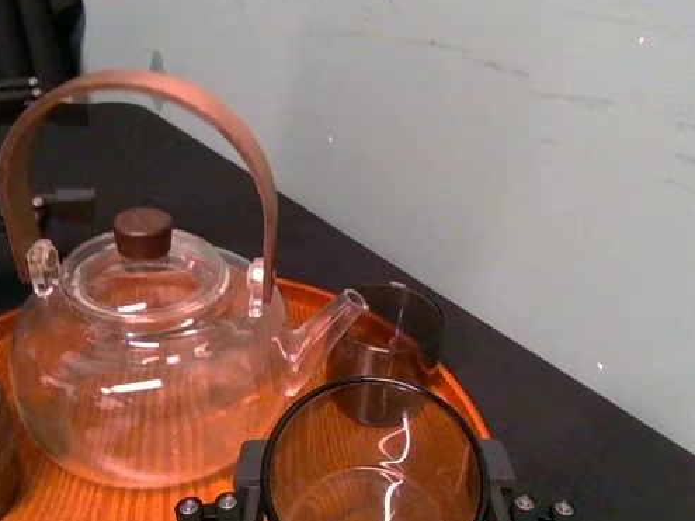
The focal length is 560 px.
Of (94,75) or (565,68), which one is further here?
(565,68)

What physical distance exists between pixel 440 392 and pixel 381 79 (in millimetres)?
256

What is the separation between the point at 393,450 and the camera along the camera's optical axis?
7.67 inches

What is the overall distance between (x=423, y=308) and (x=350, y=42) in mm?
251

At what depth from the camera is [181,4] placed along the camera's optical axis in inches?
26.16

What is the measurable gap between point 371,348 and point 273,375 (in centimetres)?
5.5

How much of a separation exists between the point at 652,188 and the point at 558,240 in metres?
0.071

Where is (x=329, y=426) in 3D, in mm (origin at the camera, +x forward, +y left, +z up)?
(187, 6, -57)

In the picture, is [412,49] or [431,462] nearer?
[431,462]

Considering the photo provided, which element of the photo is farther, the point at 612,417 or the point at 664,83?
the point at 612,417

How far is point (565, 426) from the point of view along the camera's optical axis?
1.131ft

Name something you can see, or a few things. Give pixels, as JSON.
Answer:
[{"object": "glass", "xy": [375, 487]}]

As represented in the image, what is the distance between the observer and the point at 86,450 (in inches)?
9.91

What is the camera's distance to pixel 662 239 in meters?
0.322

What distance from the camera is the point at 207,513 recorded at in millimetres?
148

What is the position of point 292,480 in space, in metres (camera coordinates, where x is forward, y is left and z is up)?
(0.183, 0.018, -0.075)

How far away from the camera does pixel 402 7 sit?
1.372 feet

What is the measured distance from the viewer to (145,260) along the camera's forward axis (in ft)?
0.857
